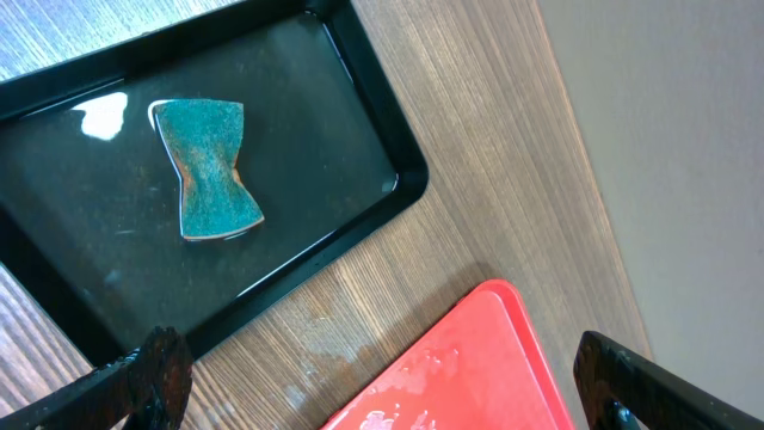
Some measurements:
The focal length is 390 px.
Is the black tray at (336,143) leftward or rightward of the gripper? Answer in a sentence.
To center on the black tray at (336,143), the arm must translate left.

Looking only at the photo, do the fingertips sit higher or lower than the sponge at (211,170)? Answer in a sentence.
The fingertips are lower in the photo.

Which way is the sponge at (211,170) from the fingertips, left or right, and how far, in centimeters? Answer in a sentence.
The arm's lateral step to align the jaws with the sponge at (211,170) is 11.3 cm to the left.

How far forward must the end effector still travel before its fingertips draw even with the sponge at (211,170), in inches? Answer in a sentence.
The approach-axis offset between the TCP and the sponge at (211,170) is 6.8 in.

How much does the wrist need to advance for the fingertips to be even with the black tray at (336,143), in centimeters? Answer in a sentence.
Measured along the approach axis, the fingertips are short of the black tray at (336,143) by 25.4 cm.

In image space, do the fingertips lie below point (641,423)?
No.

